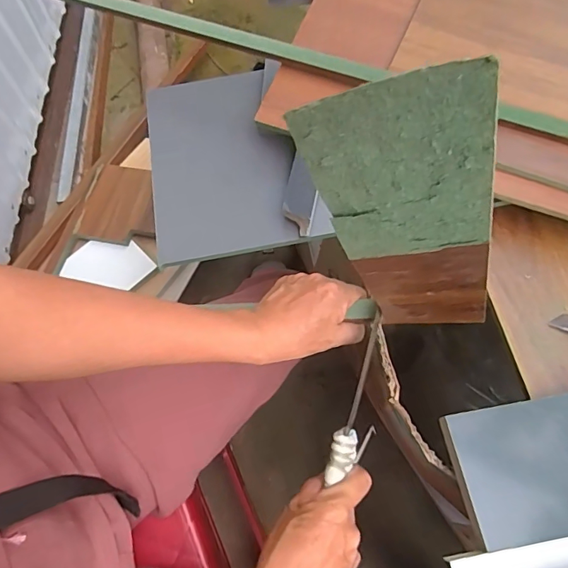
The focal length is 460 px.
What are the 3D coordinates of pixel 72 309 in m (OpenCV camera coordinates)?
(-0.132, 0.016, 0.287)

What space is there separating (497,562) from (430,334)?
633 millimetres

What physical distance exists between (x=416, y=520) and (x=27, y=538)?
766mm

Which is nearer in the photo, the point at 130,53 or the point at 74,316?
the point at 74,316

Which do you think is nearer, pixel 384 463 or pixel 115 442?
pixel 115 442

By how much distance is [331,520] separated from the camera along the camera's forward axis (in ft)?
1.127

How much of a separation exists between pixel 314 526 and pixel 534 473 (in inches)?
6.74

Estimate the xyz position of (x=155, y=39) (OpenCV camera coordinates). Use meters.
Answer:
(-0.344, -0.654, 1.223)

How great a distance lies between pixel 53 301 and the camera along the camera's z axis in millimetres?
280

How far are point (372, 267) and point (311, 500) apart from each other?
0.655 feet

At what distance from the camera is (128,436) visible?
0.384 m

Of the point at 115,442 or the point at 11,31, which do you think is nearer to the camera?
the point at 115,442

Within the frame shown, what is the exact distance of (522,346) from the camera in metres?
0.402

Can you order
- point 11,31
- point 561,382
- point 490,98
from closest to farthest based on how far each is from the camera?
point 490,98
point 561,382
point 11,31

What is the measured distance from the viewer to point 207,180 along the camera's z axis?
49.2 centimetres

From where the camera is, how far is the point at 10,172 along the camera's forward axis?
96.8 cm

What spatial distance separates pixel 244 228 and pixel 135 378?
176 mm

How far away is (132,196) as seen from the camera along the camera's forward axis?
35.75 inches

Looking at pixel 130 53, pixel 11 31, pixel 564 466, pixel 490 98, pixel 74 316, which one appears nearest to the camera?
pixel 490 98

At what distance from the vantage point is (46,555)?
27.3 centimetres

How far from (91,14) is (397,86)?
137.8 cm

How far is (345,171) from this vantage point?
0.203 m

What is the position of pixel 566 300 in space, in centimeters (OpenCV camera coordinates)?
(25.8, 1.5, 41.8)
